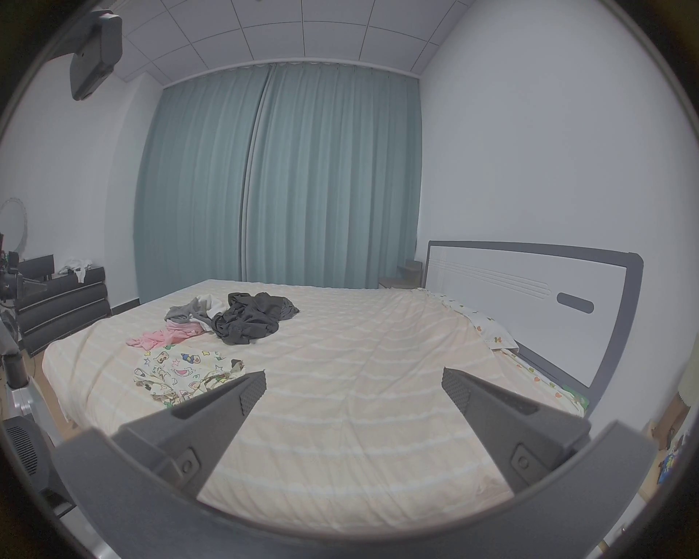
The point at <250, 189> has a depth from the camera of 62.2 inches.
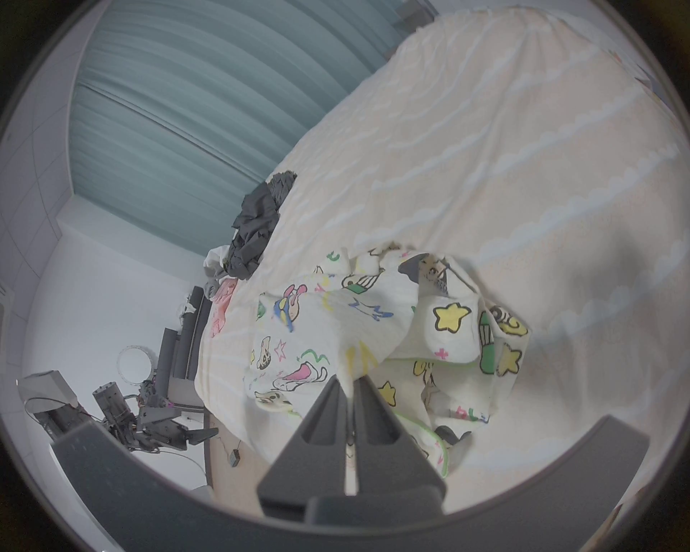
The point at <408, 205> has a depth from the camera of 8.2 inches.
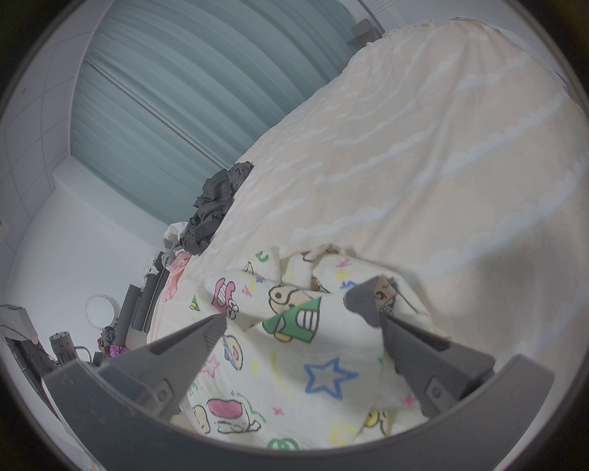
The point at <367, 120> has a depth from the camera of 8.8 inches.
